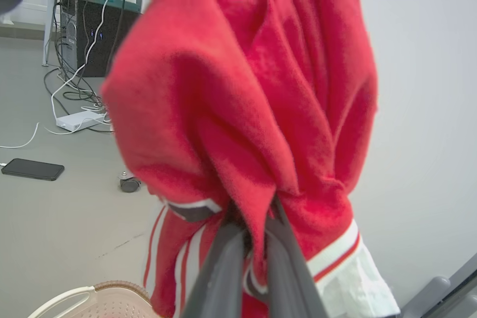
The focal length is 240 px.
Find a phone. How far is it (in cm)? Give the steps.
Location: (21, 167)
Edges: (6, 165), (60, 173)
Size in pixels = √((60 − 6)² + (173 − 165)²) = 55 px
True size ≈ 17.0 cm
Depth = focal length × true size ÷ size in pixels = 240 × 17.0 ÷ 55 = 74.2 cm
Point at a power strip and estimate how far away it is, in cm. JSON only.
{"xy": [74, 122], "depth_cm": 106.0}
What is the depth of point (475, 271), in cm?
56.0
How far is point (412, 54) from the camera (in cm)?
48.9
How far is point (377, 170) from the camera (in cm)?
59.3
